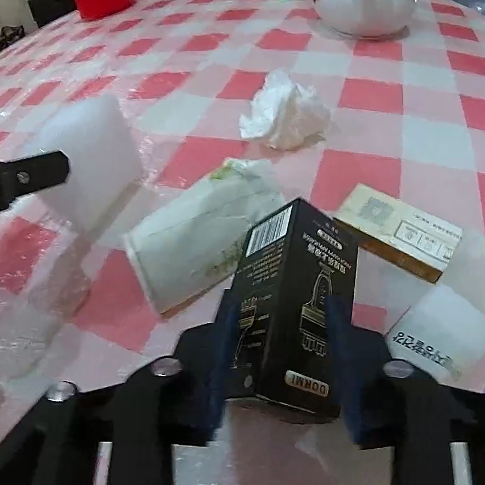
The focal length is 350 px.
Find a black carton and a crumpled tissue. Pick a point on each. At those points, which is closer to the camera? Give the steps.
Black carton: pixel (299, 301), depth ≈ 12.0 cm
Crumpled tissue: pixel (285, 112), depth ≈ 21.3 cm
Comparison: 12.0 < 21.3
Answer: black carton
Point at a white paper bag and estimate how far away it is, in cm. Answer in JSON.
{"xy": [199, 244], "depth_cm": 16.0}
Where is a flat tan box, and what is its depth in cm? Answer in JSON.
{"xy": [399, 238], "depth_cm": 17.4}
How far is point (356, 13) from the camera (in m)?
0.341
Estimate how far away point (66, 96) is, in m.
0.372
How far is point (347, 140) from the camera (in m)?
0.255
